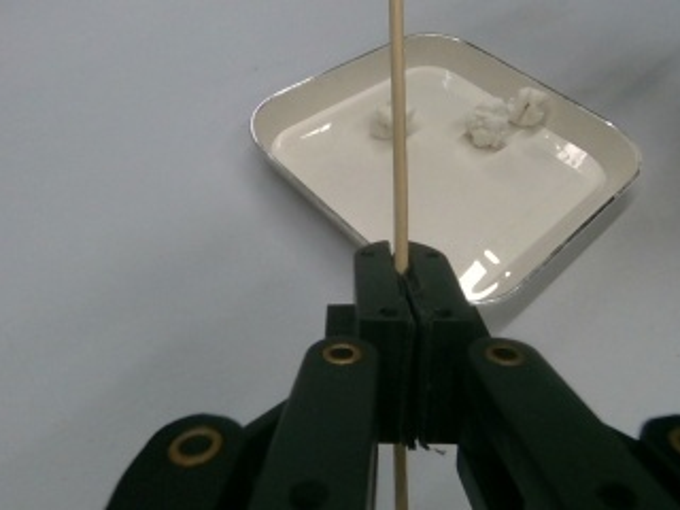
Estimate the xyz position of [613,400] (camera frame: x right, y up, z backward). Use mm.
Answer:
(98, -52, -162)

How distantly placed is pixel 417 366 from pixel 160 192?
171mm

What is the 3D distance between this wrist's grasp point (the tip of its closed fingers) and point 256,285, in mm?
86

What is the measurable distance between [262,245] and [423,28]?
0.21 m

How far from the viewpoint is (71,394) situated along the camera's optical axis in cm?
15.6

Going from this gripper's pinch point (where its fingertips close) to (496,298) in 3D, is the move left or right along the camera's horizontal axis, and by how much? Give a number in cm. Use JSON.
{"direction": "right", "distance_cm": 4.4}

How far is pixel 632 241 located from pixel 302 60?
0.21 meters

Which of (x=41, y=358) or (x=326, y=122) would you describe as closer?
(x=41, y=358)

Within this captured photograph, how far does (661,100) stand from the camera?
0.28 meters

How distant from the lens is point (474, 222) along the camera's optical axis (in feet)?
0.68

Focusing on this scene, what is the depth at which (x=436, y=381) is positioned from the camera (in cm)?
7.7

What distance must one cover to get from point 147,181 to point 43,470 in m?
0.12

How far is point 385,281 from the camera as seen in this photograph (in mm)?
90

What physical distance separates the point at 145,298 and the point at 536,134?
210 millimetres

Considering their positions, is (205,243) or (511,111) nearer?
(205,243)

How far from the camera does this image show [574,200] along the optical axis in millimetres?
219

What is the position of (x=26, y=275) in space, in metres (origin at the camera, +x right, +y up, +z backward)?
(-0.124, -0.008, -0.182)

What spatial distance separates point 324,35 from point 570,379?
0.25 meters

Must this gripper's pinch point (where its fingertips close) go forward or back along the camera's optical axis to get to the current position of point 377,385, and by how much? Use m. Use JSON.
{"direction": "back", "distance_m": 0.048}

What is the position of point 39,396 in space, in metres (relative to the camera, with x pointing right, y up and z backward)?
(-0.101, -0.047, -0.155)

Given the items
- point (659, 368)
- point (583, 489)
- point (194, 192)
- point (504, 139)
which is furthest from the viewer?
point (504, 139)

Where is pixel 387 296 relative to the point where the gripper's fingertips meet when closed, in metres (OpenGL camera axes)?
(-0.003, -0.001, 0.027)

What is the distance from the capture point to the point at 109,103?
0.818ft

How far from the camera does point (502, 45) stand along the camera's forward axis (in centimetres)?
30.5

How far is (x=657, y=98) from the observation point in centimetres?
27.6

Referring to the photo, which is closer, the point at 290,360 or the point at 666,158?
the point at 290,360

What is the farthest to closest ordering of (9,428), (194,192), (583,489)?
(194,192) > (9,428) > (583,489)
